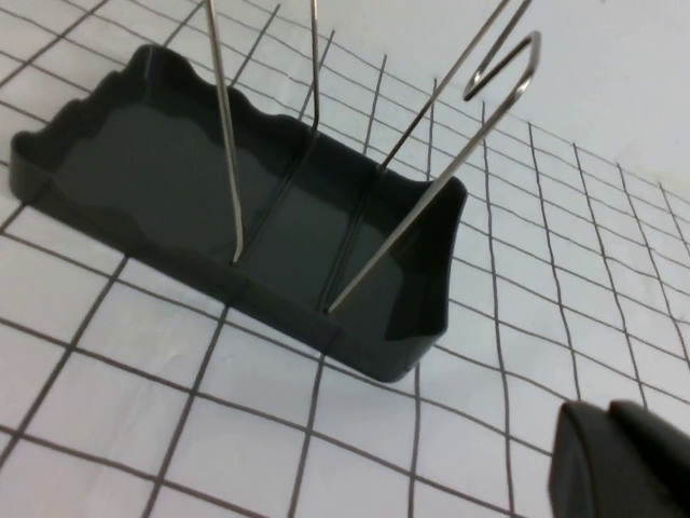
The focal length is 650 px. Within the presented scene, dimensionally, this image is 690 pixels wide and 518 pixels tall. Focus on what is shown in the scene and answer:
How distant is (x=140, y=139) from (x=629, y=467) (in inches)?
12.46

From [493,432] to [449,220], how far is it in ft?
0.421

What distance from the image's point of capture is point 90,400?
243mm

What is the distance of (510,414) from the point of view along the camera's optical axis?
1.096ft

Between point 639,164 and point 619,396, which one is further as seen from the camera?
point 639,164

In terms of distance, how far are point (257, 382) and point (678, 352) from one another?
0.310 metres

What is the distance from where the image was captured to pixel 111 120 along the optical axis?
0.353 metres

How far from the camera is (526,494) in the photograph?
30.3 centimetres

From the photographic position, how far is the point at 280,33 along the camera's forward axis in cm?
50.6

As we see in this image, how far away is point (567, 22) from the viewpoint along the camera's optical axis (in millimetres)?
513

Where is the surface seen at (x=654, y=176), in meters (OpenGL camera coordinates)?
(0.286, 0.089, -0.604)

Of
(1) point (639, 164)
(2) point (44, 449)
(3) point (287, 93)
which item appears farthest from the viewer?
(1) point (639, 164)

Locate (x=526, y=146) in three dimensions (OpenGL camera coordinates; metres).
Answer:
(0.156, 0.108, -0.560)

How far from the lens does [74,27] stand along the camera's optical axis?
0.400 metres

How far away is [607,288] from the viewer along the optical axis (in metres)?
0.461

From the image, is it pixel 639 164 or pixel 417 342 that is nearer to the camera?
pixel 417 342

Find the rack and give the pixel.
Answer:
(249, 216)

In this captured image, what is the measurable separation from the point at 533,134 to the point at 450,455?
366 mm
